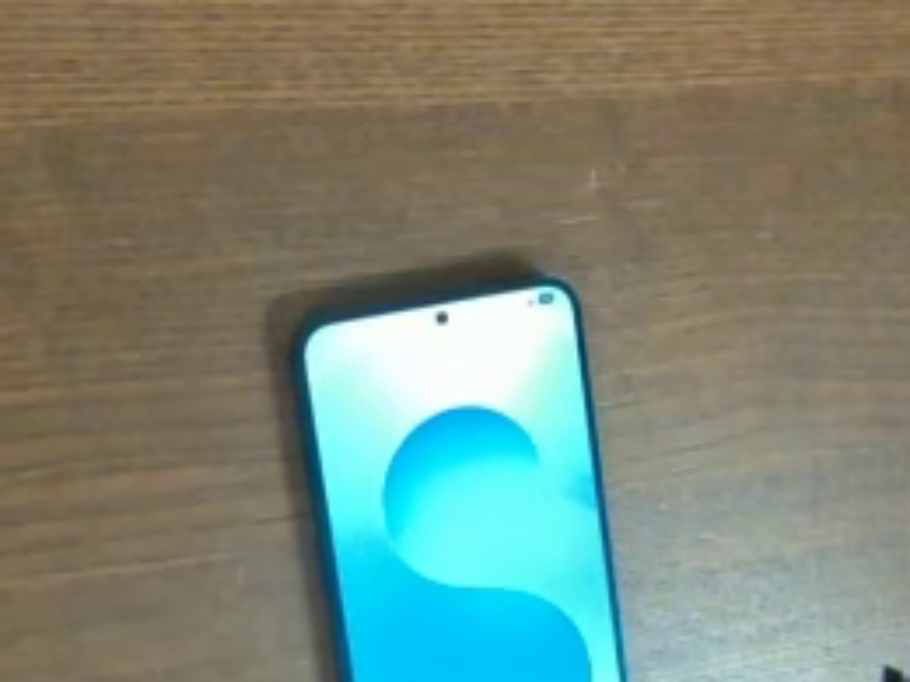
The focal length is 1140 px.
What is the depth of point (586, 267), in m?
0.31
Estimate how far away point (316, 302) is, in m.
0.28
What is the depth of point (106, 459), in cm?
26.7
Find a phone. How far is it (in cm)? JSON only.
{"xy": [446, 382], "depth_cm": 28.4}
